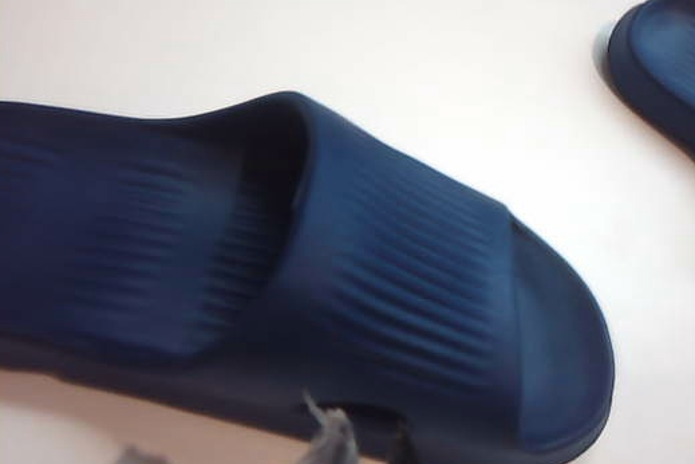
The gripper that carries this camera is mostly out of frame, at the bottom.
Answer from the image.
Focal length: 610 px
Question: How long is a straight line from the fingertips to the slipper located at column 222, row 263?
Answer: approximately 5.2 inches

